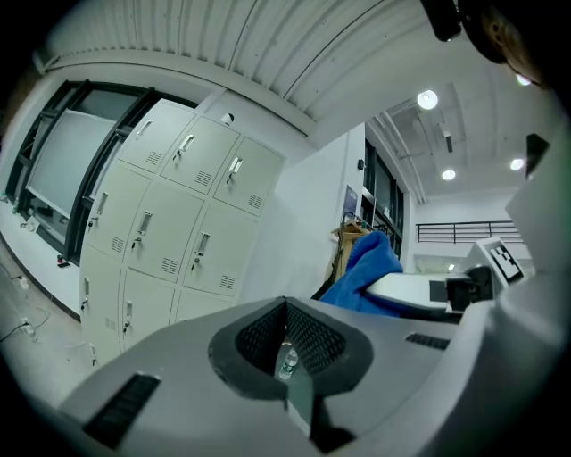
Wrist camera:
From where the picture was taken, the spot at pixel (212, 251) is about 0.597 m away.
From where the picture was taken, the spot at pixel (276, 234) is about 1.254 m away.
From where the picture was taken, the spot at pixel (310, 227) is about 1.448 m away.
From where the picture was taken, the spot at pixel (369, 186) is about 2.903 m away.
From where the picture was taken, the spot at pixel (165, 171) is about 0.490 m away.
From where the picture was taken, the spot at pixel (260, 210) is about 0.721 m away.
